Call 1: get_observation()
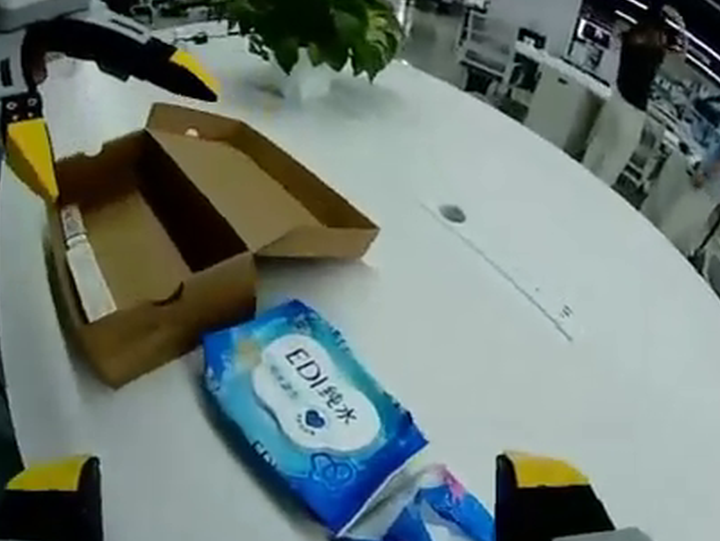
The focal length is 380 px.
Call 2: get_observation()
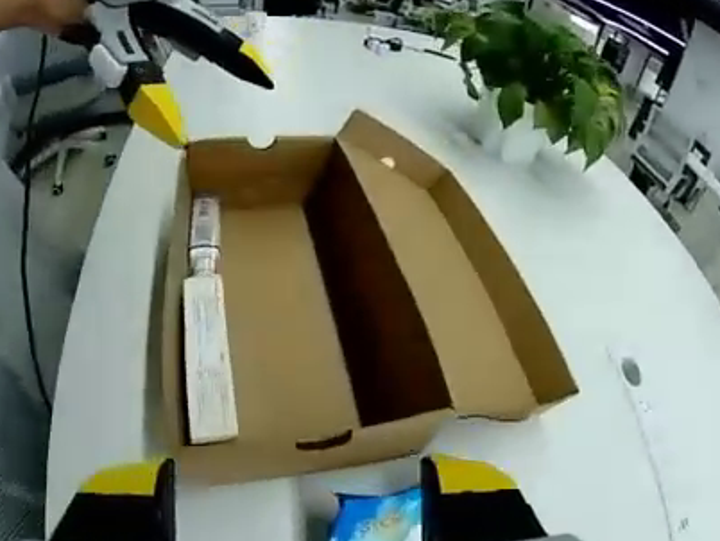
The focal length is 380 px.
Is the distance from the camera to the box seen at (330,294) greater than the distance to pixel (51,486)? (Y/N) Y
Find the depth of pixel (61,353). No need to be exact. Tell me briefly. Roughly 24 centimetres.
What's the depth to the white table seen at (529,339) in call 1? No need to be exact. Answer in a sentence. The camera is 40 centimetres from the white table seen at (529,339) in call 1.
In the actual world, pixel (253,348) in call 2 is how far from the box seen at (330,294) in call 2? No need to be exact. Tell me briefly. approx 9 centimetres
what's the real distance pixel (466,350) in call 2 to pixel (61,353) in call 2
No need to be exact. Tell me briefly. ~32 centimetres
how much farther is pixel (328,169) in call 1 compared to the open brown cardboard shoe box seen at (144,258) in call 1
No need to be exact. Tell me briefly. About 19 centimetres further away.
